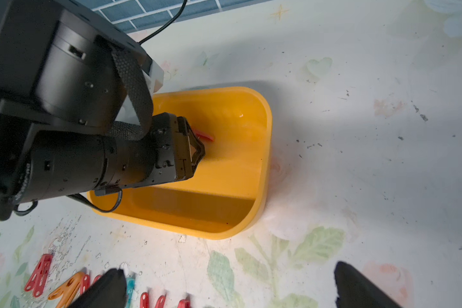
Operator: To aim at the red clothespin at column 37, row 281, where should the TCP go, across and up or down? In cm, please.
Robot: 29.7 centimeters to the left, 23.7 centimeters down.
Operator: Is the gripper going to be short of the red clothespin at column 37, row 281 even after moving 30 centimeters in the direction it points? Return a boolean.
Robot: False
